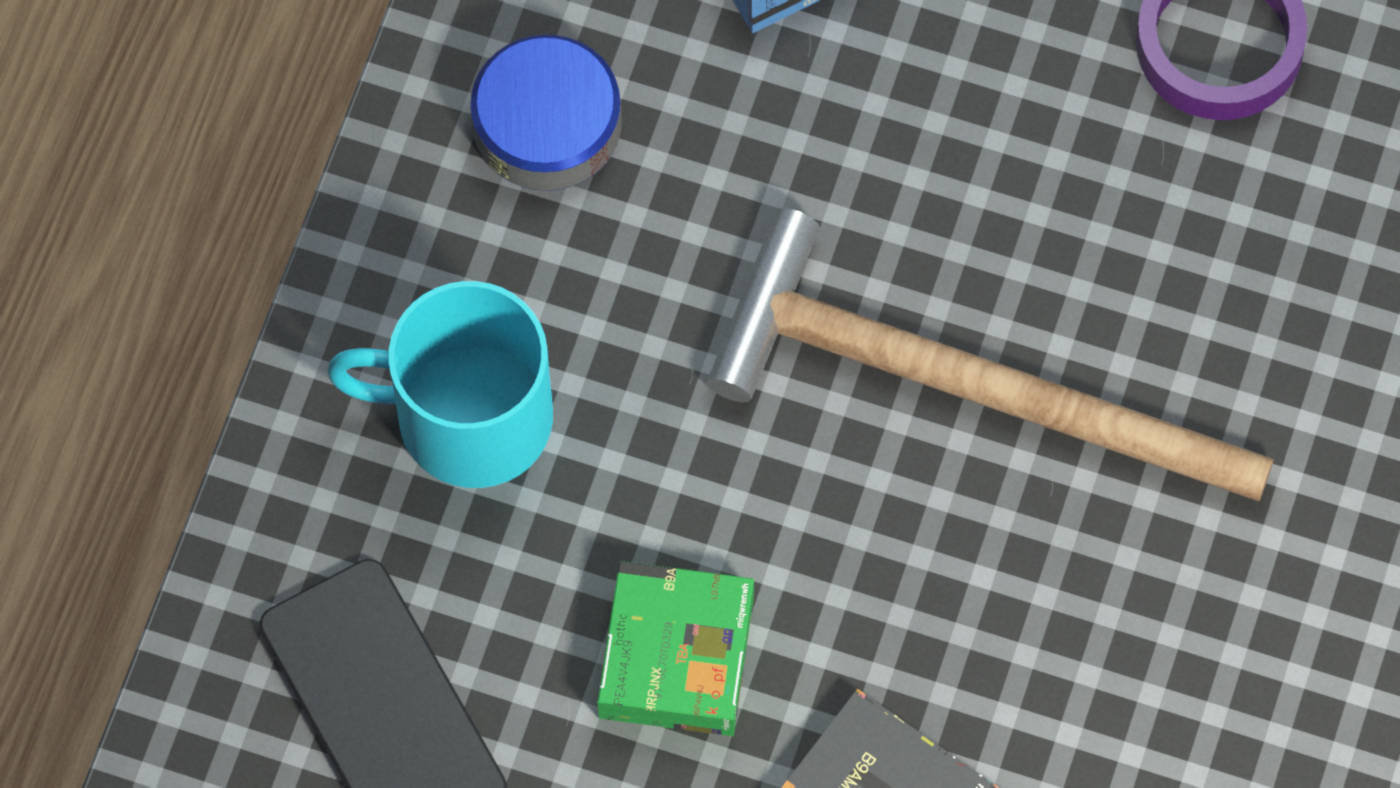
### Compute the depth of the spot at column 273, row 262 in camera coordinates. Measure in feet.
13.3 ft.

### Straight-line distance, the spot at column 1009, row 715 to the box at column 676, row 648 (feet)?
0.6 ft.

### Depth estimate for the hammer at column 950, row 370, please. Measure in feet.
10.5 ft.

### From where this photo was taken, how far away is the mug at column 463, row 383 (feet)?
10.5 ft.

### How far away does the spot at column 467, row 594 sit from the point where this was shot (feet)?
10.4 ft.

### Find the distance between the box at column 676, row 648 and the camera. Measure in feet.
10.2 ft.

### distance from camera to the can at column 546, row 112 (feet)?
10.6 ft.

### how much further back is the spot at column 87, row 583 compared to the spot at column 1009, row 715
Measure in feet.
2.8 ft.

